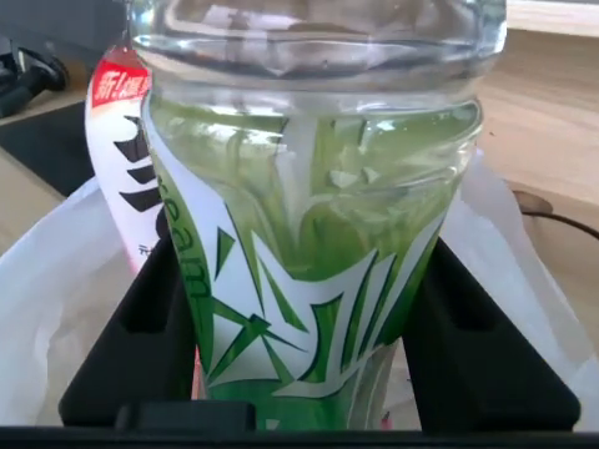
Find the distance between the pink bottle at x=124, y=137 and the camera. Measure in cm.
12.3 centimeters
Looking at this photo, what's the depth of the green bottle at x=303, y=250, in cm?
7.1 centimeters
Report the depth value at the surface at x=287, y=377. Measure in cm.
8.6 centimeters
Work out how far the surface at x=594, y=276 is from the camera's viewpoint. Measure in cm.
32.4 centimeters
